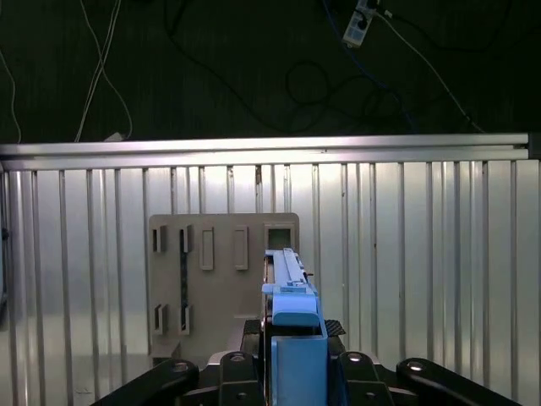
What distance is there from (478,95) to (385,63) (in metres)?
0.382

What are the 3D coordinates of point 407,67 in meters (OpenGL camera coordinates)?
(0.537, 0.540, -1.290)

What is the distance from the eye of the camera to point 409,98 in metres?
1.294

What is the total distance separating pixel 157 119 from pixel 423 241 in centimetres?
113.8

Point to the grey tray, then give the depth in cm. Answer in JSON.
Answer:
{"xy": [221, 280], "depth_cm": 46.7}

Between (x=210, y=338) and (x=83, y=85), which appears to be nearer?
(x=210, y=338)

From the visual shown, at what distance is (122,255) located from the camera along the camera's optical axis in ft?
1.565

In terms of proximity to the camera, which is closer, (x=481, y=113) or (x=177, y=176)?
(x=177, y=176)

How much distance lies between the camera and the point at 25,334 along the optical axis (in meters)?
0.479

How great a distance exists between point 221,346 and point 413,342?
0.273m

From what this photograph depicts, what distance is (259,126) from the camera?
1307mm

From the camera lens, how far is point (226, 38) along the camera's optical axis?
4.269 feet

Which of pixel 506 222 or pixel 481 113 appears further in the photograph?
pixel 481 113

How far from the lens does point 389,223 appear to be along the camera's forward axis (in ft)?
1.549

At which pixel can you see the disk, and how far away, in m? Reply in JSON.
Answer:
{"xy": [293, 296], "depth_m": 0.139}

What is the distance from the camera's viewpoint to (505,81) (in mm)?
1295

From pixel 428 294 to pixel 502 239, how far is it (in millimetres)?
131

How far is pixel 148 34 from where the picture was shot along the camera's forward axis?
131.1cm

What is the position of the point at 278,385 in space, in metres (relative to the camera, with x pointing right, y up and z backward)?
(0.004, -0.065, -0.122)
